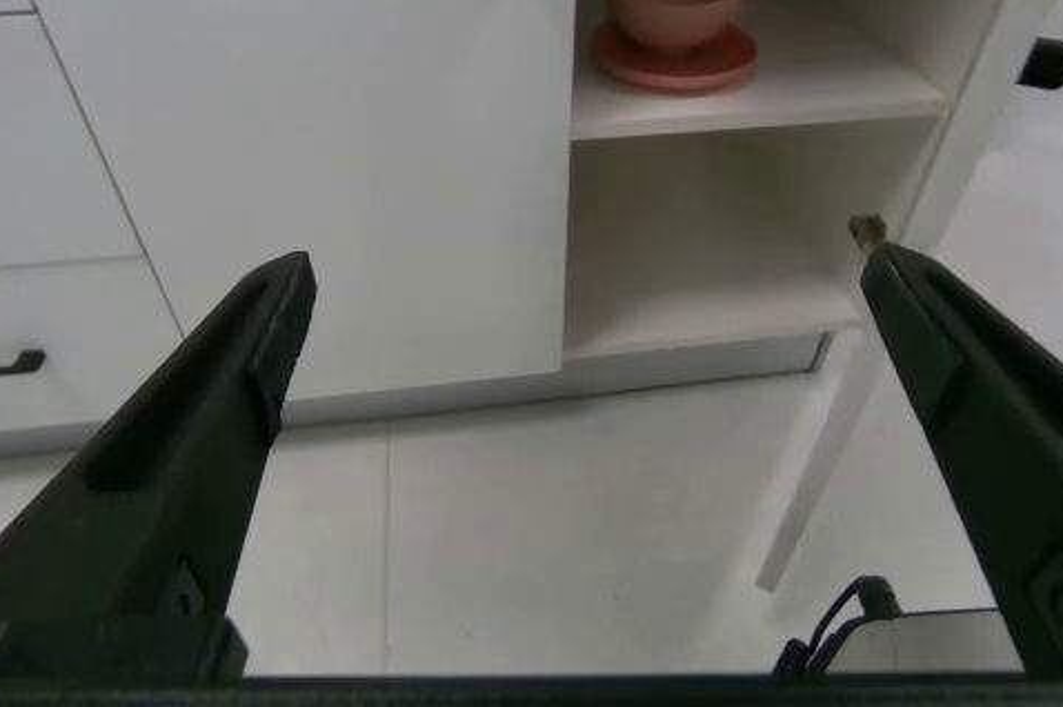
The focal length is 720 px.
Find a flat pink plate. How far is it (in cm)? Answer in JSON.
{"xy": [674, 67], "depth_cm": 71.1}
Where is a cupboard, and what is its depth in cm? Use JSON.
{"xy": [768, 174], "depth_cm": 105.5}
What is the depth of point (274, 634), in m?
0.72
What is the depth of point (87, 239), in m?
0.63
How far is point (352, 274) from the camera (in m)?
0.70
